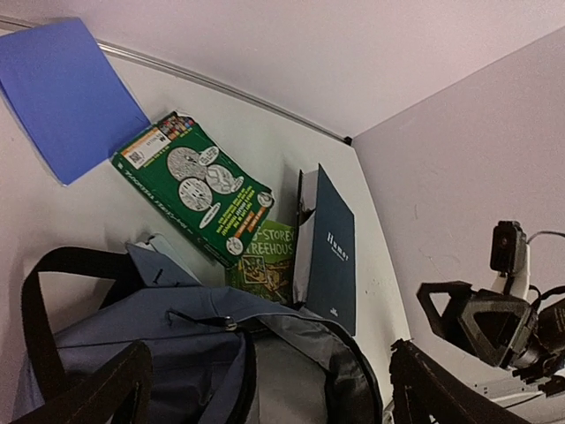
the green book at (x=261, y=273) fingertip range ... 31.4 cm.
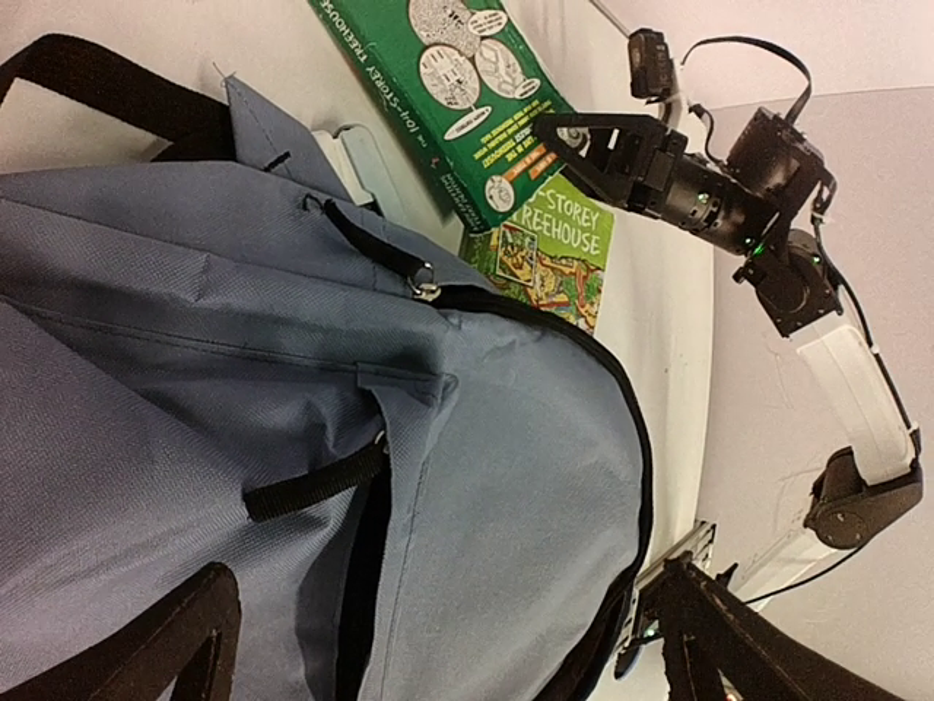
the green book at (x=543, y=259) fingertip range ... 29.1 cm.
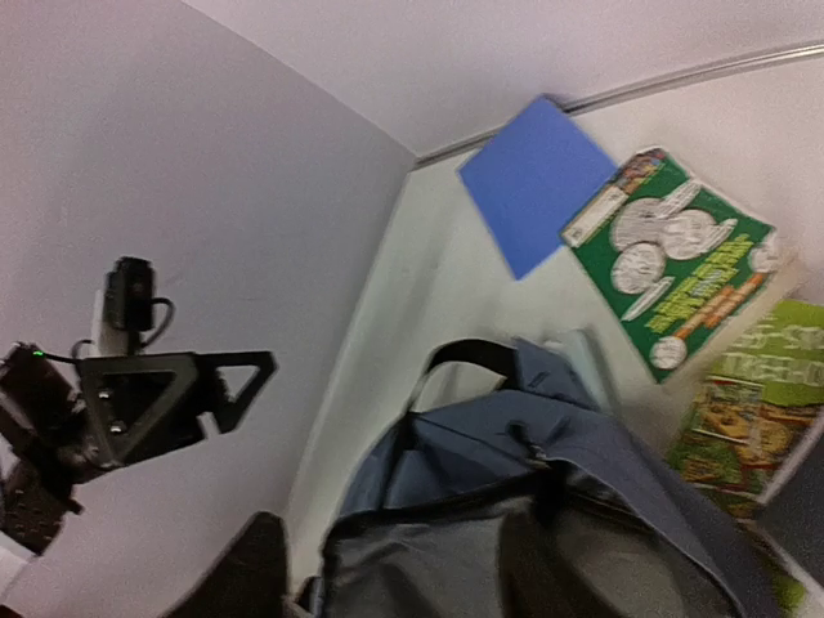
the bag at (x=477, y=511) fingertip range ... 17.8 cm.
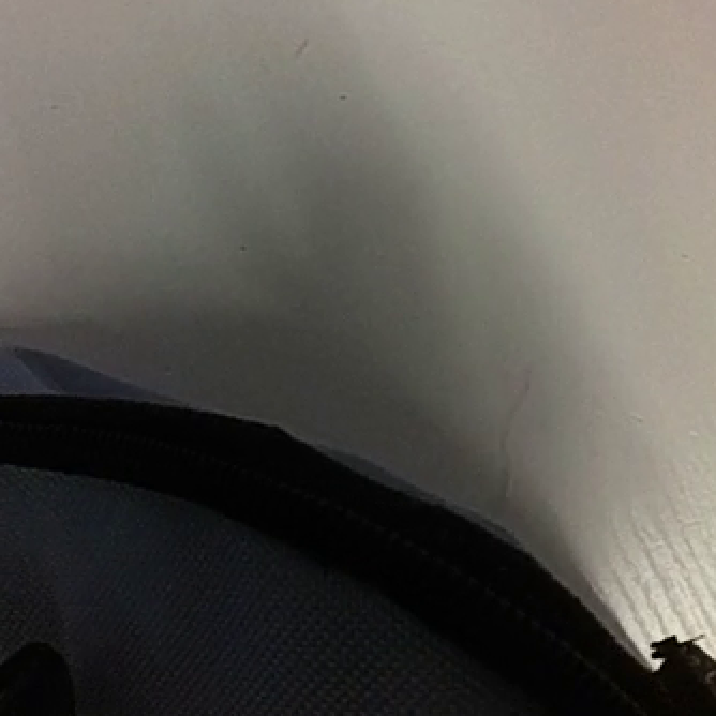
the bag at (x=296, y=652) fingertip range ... 1.5 cm.
